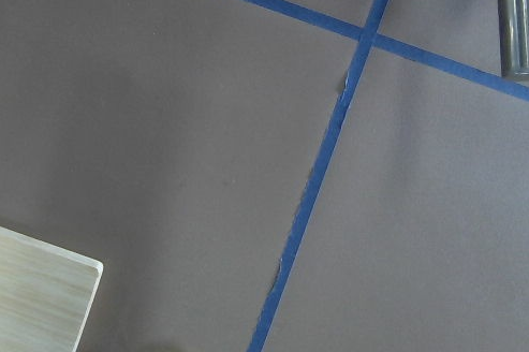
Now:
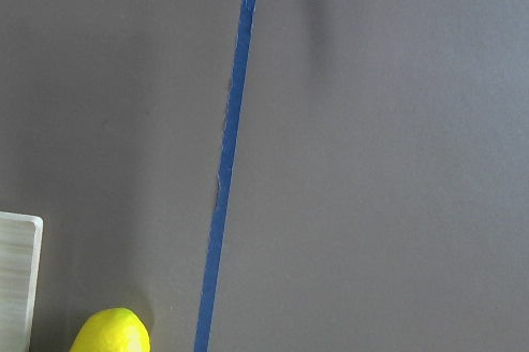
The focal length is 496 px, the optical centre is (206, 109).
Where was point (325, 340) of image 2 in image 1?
out of view
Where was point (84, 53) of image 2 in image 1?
[177, 114]
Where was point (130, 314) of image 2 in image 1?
out of view
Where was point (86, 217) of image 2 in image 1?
[145, 272]
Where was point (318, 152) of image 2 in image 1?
[381, 257]
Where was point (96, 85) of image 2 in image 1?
[182, 147]
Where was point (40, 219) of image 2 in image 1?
[101, 265]
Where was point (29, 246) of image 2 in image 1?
[88, 291]
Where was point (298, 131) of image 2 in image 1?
[367, 232]
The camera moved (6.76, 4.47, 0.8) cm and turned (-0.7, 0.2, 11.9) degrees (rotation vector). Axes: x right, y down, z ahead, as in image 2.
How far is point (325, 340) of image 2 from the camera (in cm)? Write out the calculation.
In image 1: out of view, so can't triangulate
Depth by eye ≈ 36.9 cm
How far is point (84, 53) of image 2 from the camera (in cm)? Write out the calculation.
In image 1: (177, 114)
Lens distortion: small
Without the rotation = (177, 114) rotated by (0.7, -0.2, -11.9) degrees = (176, 114)
Disparity in x = 176 − 84 = 92 px
Pixels from centre = 176 − 206 = -30 px
Depth = (focal length × move right − pixels from centre × move ahead) / disparity = (496 × 6.76 − (-30) × 0.8) / 92 = (3352.96 − (-24)) / 92 = 3376.96 / 92 = 36.7 cm
